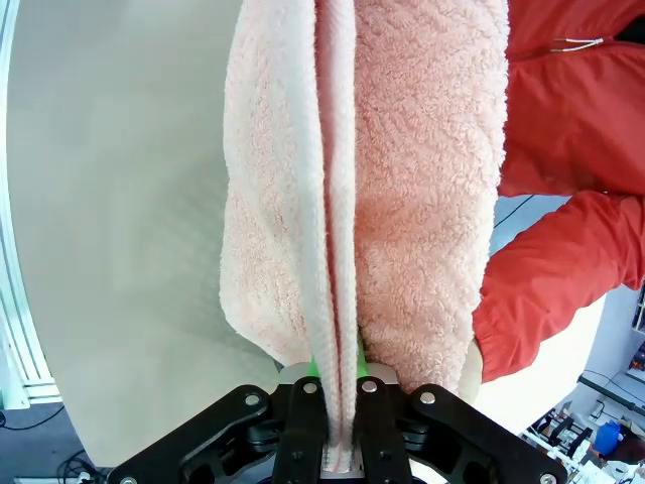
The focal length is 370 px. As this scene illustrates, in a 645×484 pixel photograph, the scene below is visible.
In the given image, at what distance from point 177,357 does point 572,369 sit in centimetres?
161.3

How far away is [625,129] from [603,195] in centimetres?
8.6

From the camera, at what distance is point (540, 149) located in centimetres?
37.1

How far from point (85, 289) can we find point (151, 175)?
188mm

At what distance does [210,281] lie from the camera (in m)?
0.52

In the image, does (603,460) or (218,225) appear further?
(603,460)

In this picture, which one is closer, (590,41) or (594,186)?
(590,41)

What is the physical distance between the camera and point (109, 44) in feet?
1.22

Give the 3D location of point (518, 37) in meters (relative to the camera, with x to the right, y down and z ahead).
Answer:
(0.244, -0.265, 0.354)

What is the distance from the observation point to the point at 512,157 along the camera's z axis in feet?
1.38

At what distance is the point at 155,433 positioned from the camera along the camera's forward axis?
52.8 centimetres

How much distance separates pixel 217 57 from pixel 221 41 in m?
0.03

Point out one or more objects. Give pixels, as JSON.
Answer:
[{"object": "towel", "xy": [354, 203]}]

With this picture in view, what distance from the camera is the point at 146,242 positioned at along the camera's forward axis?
46.3cm

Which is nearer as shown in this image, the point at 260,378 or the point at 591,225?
the point at 591,225

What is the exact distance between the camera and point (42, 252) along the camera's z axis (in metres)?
0.40

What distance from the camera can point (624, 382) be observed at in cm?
362.1

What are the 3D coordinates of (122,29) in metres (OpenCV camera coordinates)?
(-0.270, -0.296, 0.373)
